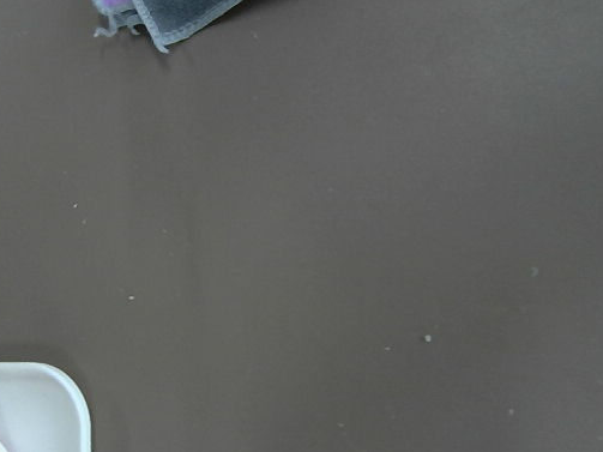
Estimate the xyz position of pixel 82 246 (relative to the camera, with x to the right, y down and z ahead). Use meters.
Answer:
(-0.121, 0.011, 0.300)

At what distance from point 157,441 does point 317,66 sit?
20.9cm

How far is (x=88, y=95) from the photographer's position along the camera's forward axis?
30.5cm

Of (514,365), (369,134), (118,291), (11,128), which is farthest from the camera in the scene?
(11,128)

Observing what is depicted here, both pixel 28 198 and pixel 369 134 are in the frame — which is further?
pixel 28 198

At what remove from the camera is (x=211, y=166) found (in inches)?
11.29

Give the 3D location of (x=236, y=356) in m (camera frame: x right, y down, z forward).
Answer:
(-0.033, 0.066, 0.277)

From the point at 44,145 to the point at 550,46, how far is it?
0.873ft

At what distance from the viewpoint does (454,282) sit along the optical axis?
258mm

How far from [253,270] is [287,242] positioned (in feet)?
0.073

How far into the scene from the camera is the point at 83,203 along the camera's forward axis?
301 millimetres

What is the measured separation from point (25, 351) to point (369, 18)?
257 mm

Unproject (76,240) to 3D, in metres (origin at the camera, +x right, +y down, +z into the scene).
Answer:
(-0.125, 0.008, 0.301)

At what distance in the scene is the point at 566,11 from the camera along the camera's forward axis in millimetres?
255

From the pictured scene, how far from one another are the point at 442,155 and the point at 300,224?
0.075m

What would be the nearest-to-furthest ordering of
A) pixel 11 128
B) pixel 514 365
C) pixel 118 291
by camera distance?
pixel 514 365 < pixel 118 291 < pixel 11 128

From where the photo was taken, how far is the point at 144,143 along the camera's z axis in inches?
11.64

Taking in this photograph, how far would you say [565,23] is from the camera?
0.255 m

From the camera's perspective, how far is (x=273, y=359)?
10.76 inches

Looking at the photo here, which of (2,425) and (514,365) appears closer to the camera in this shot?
(514,365)

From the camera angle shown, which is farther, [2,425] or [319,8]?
[2,425]

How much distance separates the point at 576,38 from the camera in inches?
9.99

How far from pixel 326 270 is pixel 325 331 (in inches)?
1.16
